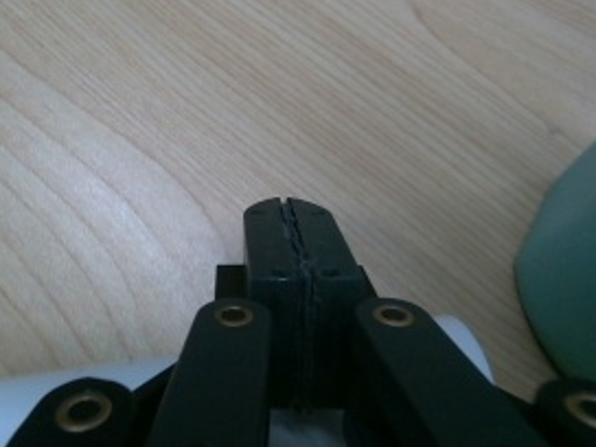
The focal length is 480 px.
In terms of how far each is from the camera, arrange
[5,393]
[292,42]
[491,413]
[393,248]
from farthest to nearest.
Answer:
1. [292,42]
2. [393,248]
3. [5,393]
4. [491,413]

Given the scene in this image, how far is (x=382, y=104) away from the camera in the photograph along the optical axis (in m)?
0.143

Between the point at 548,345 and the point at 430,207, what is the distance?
4.2 centimetres

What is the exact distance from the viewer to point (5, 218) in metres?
0.115

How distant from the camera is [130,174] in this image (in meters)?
0.124

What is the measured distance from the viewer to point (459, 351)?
0.217 ft

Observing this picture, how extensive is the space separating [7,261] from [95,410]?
0.074 metres

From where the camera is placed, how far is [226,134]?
133mm

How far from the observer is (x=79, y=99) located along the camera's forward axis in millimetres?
131

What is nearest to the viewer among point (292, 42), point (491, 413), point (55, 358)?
point (491, 413)

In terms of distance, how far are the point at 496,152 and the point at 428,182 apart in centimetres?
2.3

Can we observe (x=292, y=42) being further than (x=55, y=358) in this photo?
Yes

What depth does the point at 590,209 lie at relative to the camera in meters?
0.098

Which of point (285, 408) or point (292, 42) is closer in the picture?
point (285, 408)

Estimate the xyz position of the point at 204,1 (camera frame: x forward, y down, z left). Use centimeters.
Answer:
(15.0, -7.3, 3.0)

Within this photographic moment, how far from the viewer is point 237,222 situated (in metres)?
0.123

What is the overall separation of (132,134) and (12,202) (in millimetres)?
37

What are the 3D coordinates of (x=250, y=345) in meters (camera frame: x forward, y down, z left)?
(0.065, 0.017, 0.007)

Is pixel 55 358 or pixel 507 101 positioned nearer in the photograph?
pixel 55 358

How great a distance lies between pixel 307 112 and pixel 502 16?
0.077 m

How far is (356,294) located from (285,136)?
6.7 cm

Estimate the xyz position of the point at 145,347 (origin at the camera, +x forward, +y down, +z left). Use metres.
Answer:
(0.108, 0.029, 0.035)

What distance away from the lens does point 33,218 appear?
0.381ft
